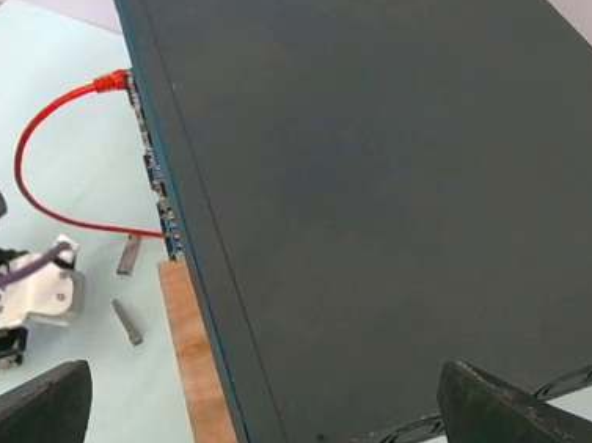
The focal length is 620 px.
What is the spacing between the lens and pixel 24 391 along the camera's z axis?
11.6 cm

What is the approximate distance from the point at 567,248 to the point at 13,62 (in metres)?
0.832

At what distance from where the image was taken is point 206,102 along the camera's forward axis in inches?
15.24

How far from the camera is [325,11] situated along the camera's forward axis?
0.441 m

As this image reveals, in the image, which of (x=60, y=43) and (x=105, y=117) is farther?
(x=60, y=43)

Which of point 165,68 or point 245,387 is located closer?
point 245,387

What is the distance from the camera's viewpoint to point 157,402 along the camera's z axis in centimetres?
58.6

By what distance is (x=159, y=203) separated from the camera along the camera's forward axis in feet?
1.167

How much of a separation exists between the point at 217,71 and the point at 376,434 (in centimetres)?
25.3

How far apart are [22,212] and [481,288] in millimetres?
597

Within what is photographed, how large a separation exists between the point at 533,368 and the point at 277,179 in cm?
16.3

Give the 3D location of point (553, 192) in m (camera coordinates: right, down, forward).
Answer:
(0.138, -0.015, 0.338)

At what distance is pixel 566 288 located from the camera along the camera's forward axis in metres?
0.303

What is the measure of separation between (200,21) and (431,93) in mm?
169

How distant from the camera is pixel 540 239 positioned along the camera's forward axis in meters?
0.320

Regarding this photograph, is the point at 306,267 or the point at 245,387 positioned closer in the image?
the point at 245,387

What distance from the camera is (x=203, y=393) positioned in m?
0.584

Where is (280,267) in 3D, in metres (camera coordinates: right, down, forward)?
(-0.008, 0.024, 0.310)

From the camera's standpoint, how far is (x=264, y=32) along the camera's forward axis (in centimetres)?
42.8

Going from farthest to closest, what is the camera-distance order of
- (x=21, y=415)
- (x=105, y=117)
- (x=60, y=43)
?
(x=60, y=43), (x=105, y=117), (x=21, y=415)

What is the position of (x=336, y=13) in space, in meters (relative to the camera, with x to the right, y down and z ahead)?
(0.028, -0.143, 0.439)

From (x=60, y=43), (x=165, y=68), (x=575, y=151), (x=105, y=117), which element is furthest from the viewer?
(x=60, y=43)

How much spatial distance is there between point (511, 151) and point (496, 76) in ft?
0.209
